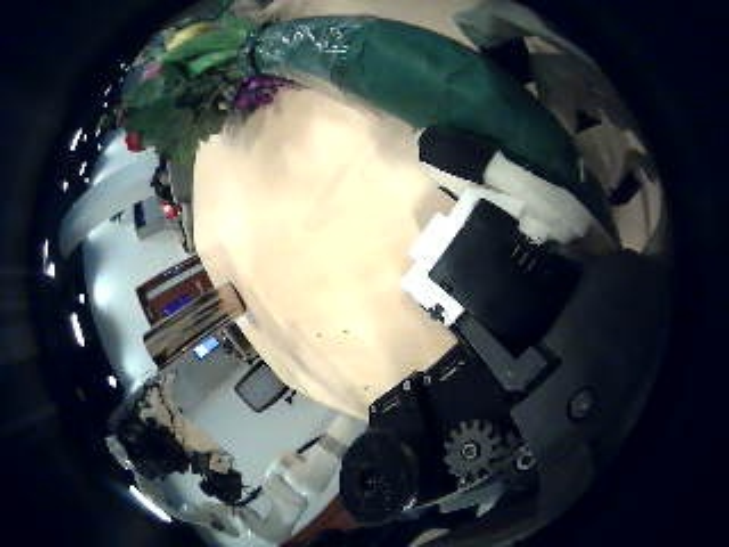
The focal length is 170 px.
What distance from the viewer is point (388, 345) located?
0.546 feet

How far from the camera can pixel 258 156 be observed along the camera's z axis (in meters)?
0.150

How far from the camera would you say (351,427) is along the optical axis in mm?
382

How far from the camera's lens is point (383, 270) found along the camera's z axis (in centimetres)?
13.2

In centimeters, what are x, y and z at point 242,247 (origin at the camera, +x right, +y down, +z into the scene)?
(-19.7, -3.7, 25.7)

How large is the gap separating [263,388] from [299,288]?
2035 millimetres

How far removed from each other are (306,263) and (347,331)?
0.297 feet

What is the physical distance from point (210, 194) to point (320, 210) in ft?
1.035

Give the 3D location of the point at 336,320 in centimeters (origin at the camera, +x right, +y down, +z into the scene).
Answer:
(-2.7, 5.9, 19.5)

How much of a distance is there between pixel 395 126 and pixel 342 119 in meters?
0.039

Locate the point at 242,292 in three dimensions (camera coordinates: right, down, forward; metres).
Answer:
(-0.278, 0.057, 0.363)

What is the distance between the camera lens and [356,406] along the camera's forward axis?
310 mm

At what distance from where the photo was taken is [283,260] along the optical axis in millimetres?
201

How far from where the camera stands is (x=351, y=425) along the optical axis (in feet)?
1.269

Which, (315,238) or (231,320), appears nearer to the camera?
(315,238)

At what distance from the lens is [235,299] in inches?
14.92

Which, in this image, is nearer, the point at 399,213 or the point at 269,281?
the point at 399,213

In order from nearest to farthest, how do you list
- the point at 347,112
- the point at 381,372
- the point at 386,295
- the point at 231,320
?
the point at 347,112, the point at 386,295, the point at 381,372, the point at 231,320

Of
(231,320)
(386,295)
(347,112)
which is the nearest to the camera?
(347,112)

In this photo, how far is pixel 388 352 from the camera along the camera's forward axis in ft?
0.563

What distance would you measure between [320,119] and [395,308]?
0.535ft

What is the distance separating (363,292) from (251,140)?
0.691 ft

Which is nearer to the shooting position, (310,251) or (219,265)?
(310,251)
